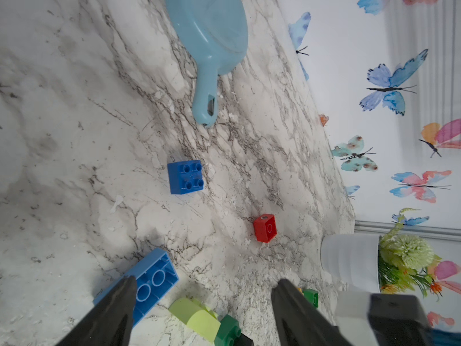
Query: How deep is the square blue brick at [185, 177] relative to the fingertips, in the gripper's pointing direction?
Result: about 117 millimeters
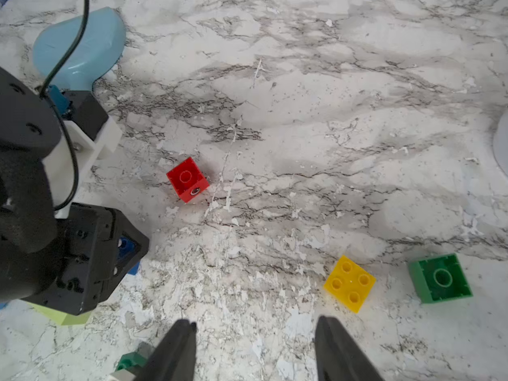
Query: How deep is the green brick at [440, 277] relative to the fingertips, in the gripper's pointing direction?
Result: about 105 millimeters
